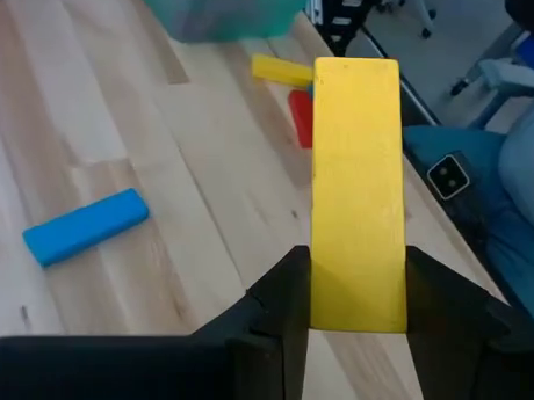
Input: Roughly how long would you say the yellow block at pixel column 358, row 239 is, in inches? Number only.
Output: 3.0
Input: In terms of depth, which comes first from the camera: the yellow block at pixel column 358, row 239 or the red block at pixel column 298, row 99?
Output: yellow block
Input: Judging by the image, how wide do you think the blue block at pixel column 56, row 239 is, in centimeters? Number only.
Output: 2.7
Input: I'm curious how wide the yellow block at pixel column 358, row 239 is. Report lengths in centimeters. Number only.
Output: 2.4
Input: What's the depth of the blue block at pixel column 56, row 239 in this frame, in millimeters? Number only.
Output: 249
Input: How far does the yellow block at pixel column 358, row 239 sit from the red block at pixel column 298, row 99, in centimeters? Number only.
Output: 36.2
